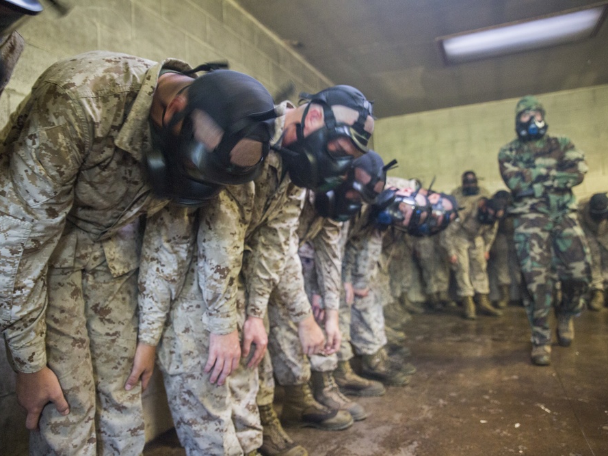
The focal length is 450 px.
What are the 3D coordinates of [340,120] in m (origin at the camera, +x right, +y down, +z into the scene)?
(0.14, -0.41, 1.73)

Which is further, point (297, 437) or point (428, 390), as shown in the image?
point (428, 390)

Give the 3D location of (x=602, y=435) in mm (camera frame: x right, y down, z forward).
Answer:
(1405, 977, 2192)

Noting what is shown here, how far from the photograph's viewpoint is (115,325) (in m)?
1.45

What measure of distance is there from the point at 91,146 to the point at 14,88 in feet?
2.69

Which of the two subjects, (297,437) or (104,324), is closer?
(104,324)

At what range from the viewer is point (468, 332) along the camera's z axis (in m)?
4.58

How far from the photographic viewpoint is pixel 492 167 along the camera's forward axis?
7.03 meters

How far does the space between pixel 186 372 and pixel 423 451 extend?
1.18m

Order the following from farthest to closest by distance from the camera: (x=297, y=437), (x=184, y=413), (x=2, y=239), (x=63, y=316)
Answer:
(x=297, y=437)
(x=184, y=413)
(x=63, y=316)
(x=2, y=239)

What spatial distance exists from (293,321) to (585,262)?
2701 mm

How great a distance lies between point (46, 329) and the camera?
1272 mm

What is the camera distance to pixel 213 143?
1.14m

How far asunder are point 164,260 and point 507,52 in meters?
4.81

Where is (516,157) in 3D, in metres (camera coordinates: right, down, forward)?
(1.81, -0.60, 3.95)

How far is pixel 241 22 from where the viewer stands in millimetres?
3570

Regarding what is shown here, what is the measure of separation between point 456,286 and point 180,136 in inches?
234

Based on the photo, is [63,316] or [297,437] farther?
[297,437]

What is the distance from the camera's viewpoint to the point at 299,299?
2002mm

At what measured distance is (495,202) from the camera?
511 cm

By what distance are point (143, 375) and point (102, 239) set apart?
18.7 inches

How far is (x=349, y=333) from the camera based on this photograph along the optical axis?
3.03 m

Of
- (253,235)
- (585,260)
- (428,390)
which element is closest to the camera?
(253,235)
